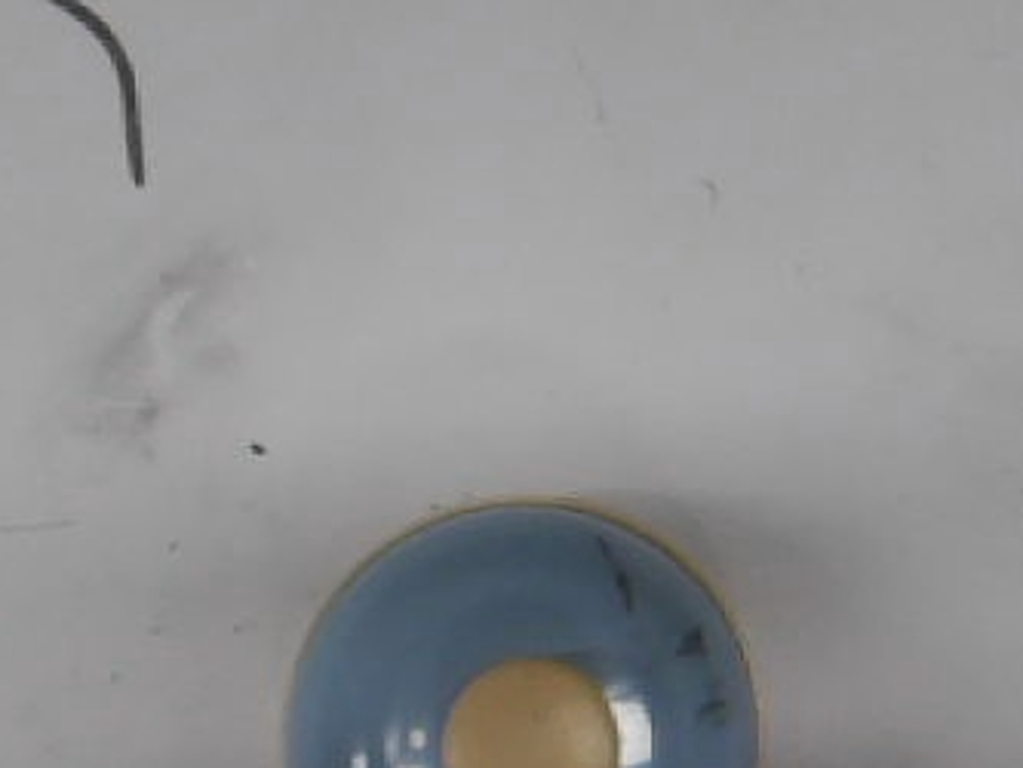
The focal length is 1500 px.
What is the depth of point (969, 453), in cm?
21.3
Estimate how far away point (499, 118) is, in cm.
21.3
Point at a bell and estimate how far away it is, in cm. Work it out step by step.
Position in the image: (523, 738)
Opposite edges: (287, 741), (757, 741)
Apparent span = 757 - 287 = 470 px
Real span ≈ 5.7 cm
Distance = focal length × real span / apparent span = 1500 × 5.7 / 470 = 18.2 cm
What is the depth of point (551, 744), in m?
0.167
